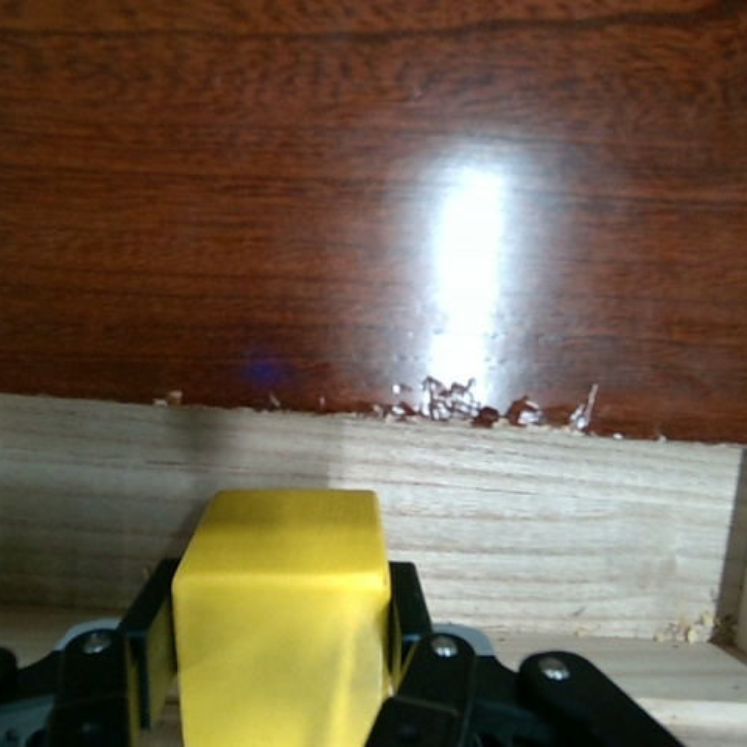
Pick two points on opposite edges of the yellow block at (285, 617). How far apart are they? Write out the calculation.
Real size: about 4.8 cm
Opposite edges: (173, 617), (388, 617)
Size in the image = 388 - 173 = 215 px
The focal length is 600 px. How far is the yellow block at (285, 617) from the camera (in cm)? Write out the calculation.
Distance from the camera = focal length * real size / size in the image = 600 * 4.8 / 215 = 13.4 cm
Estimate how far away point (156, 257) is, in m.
0.124
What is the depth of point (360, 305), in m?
0.127
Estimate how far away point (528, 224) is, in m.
0.129
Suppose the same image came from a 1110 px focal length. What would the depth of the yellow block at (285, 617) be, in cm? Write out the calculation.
Distance from the camera = focal length * real size / size in the image = 1110 * 4.8 / 215 = 24.8 cm
